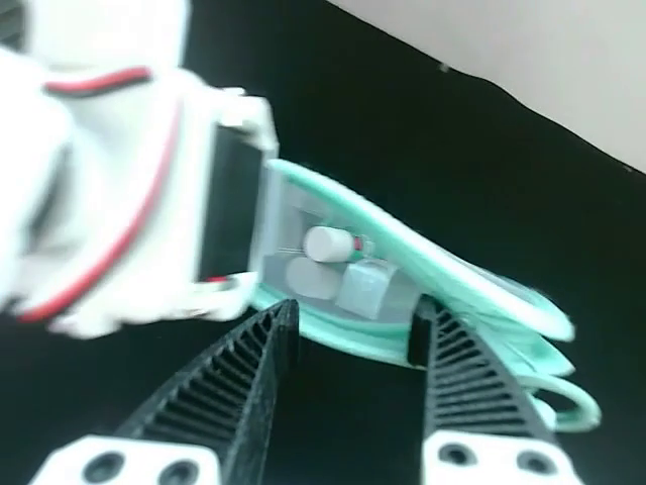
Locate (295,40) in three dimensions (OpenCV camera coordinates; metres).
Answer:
(-0.038, -0.196, 0.443)

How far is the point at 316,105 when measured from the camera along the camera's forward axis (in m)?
0.403

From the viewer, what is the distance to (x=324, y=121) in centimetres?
39.4

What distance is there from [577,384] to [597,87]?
0.737 ft

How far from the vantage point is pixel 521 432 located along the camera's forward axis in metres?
0.085

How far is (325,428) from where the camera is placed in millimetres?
285

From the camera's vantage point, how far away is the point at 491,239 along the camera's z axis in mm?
334

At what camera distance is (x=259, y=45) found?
44.1 centimetres

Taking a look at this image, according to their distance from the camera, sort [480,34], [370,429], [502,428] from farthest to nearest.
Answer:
[480,34] > [370,429] > [502,428]

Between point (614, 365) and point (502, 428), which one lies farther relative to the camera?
point (614, 365)

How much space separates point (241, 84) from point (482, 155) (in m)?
0.224

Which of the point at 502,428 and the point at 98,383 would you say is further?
the point at 98,383

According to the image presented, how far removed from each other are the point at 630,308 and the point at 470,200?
12.9cm

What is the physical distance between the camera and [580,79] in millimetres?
358

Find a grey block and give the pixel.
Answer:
[368,288]

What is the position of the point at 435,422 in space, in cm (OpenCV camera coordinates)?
(1.9, 3.4, 8.6)

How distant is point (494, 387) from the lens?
3.80 inches
